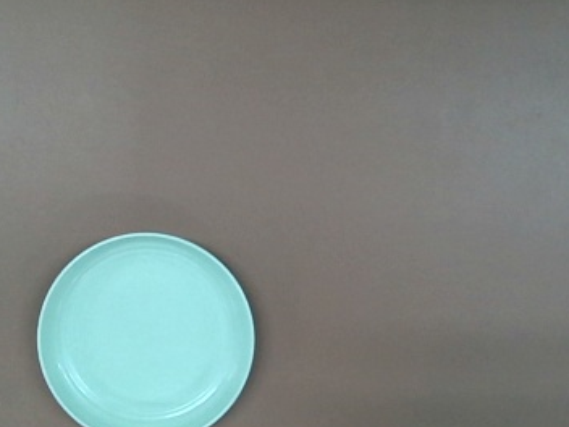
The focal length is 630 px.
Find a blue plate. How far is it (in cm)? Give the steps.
Position in the image: (146, 335)
Opposite edges: (37, 339), (254, 339)
Size in the image = 254 - 37 = 217 px
Physical size: about 19.9 cm
Distance = focal length * physical size / size in the image = 630 * 19.9 / 217 = 57.8 cm
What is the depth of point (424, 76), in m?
0.581
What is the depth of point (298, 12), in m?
0.575
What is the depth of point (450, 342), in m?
0.602
